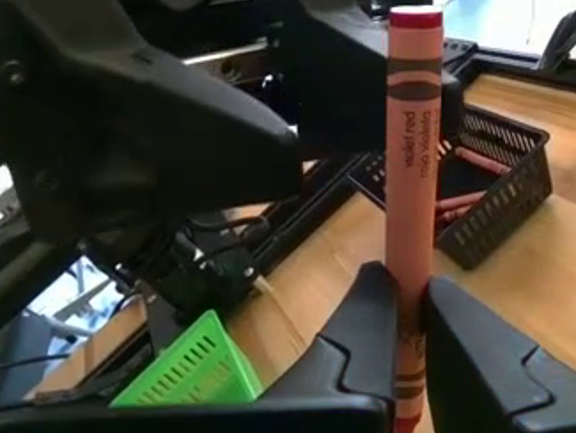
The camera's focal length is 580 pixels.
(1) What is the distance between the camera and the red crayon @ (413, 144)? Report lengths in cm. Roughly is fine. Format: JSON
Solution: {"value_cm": 9}
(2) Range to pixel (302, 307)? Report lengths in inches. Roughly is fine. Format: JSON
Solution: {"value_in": 20}
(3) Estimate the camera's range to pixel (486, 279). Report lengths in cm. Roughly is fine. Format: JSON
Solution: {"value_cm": 39}
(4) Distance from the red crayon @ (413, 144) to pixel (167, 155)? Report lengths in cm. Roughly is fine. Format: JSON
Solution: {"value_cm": 5}
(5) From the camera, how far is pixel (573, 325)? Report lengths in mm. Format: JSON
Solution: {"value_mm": 318}
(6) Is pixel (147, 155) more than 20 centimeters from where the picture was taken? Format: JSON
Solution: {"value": false}
